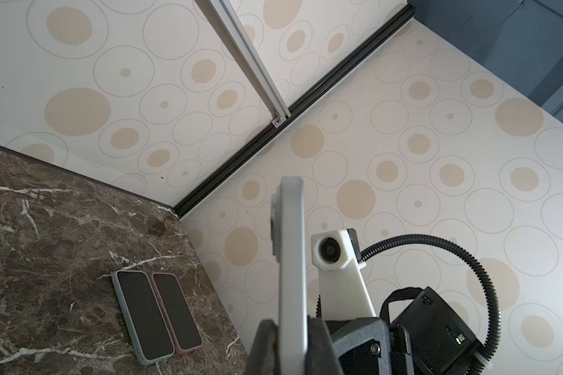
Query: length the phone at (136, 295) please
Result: 14.8 cm.
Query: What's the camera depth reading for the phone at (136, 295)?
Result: 50.1 cm.
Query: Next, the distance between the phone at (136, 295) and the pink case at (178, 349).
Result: 11.0 cm.
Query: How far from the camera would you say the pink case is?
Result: 50.6 cm.
